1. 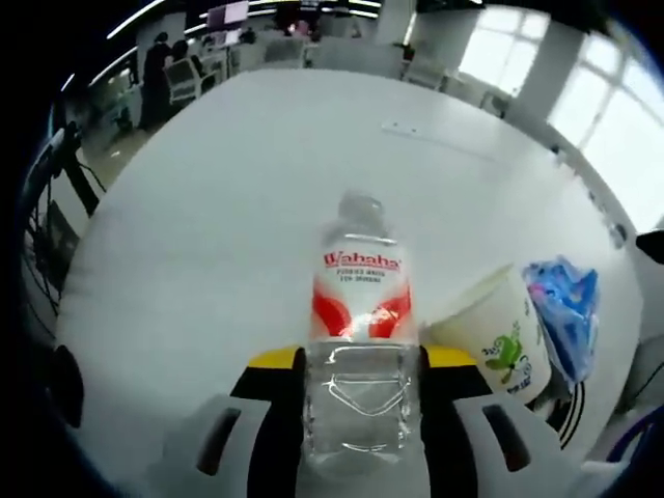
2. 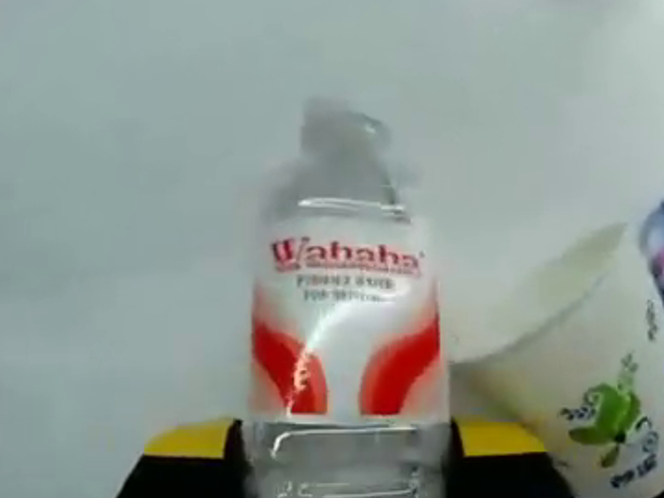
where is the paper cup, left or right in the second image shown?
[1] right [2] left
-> [1] right
